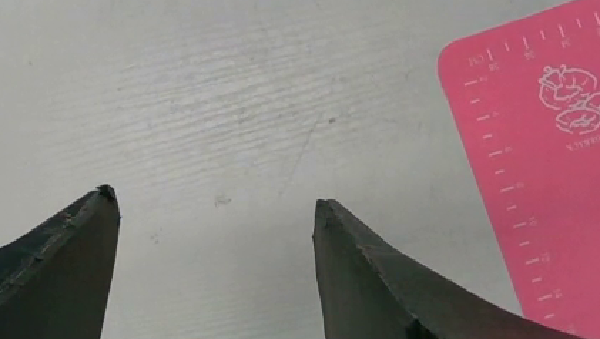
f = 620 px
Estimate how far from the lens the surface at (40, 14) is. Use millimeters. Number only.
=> 323
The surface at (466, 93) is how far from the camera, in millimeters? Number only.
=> 330
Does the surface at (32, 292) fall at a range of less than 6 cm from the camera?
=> Nope
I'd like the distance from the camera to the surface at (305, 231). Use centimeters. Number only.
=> 32.9
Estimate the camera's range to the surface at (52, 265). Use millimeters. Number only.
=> 98
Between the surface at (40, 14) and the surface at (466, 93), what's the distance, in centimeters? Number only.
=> 23.3
